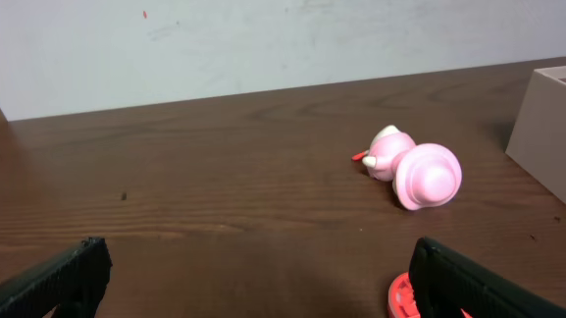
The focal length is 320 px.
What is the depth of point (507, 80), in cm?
52.2
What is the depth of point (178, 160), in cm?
45.4
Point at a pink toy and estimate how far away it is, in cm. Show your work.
Pixel: (423, 169)
Edges: (378, 133), (450, 199)
Apparent size = sqrt((450 - 378)^2 + (199 - 133)^2) = 98 px
Physical size ≈ 9.6 cm
Depth = focal length * physical size / apparent size = 320 * 9.6 / 98 = 31.3 cm
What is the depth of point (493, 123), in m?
0.426
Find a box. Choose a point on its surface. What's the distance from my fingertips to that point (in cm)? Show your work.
Where the fingertips would meet: at (251, 254), depth ≈ 9.5 cm
Box: at (537, 147), depth ≈ 32.1 cm
Ahead = object depth - fingertip depth = 32.1 - 9.5 = 22.6 cm
Right of the fingertips ≈ 28.9 cm
Down from the fingertips ≈ -2.8 cm
Distance = sqrt(ahead^2 + right^2 + down^2) = sqrt(22.6^2 + 28.9^2 + (-2.8)^2) = 36.8 cm
